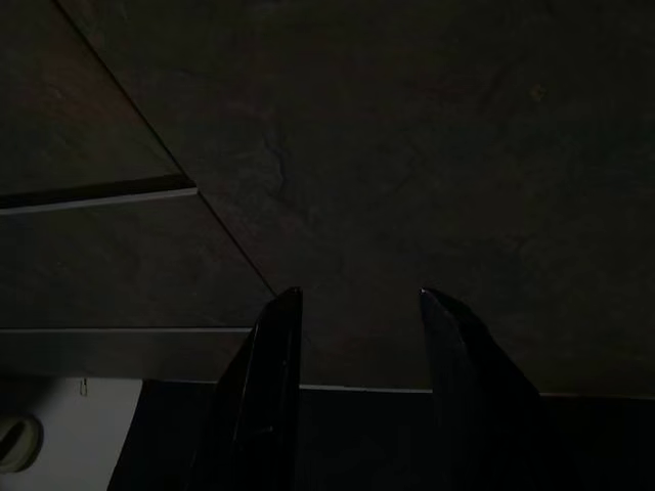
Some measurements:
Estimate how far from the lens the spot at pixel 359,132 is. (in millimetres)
It's about 237 mm away.
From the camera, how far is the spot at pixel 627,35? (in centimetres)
Approximately 17.6 cm.
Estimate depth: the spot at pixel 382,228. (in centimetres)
The spot at pixel 382,228 sits about 31.1 cm away.
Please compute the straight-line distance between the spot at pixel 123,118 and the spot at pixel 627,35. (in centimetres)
Roughly 26.5 cm.
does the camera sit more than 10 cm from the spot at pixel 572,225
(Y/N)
Y.
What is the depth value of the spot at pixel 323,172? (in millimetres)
That's 268 mm.
